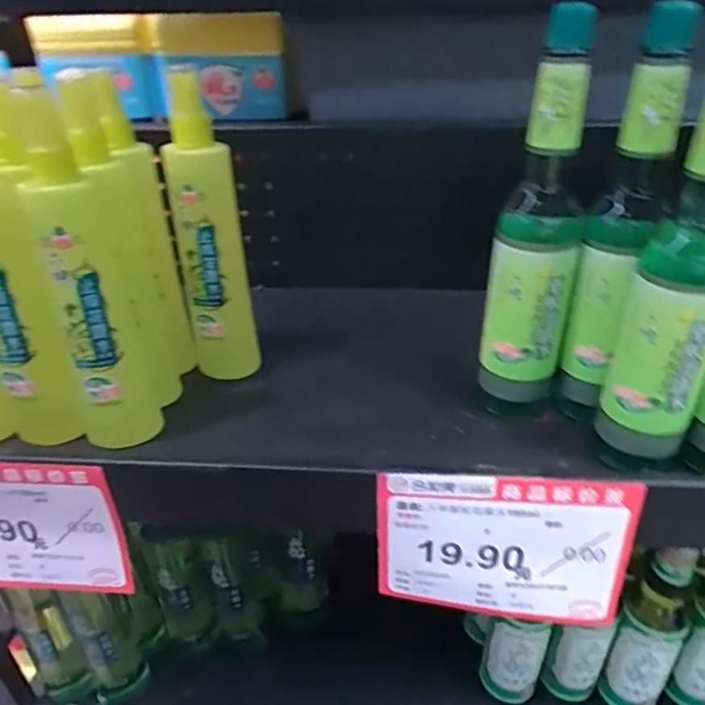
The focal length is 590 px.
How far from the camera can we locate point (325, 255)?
1.868ft

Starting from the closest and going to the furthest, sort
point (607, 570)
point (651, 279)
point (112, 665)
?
point (651, 279) → point (607, 570) → point (112, 665)

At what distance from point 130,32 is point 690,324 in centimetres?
55.1

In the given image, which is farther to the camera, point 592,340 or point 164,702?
point 164,702

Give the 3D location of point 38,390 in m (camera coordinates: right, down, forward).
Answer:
(-0.195, 0.023, 0.368)

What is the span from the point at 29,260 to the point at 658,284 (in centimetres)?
33.7

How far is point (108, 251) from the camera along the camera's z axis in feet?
1.12

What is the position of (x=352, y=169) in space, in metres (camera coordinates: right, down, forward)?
(0.000, -0.162, 0.526)

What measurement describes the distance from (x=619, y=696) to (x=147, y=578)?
42.8 cm

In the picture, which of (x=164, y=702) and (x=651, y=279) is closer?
(x=651, y=279)

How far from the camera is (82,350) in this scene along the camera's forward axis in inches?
13.81

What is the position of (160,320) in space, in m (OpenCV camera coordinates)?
(-0.136, -0.023, 0.422)

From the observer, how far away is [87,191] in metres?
0.31

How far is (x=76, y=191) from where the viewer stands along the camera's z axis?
12.13 inches

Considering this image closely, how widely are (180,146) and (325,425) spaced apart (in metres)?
0.20

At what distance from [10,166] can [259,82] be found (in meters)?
0.33

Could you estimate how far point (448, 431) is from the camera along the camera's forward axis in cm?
39.3

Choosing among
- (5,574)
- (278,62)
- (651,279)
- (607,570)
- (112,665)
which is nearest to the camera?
(651,279)

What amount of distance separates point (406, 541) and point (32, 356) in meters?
0.25

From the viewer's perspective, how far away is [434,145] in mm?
515

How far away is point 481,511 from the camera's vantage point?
33.4 cm

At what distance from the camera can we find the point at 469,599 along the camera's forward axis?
1.203ft

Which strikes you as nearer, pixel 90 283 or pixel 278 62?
pixel 90 283
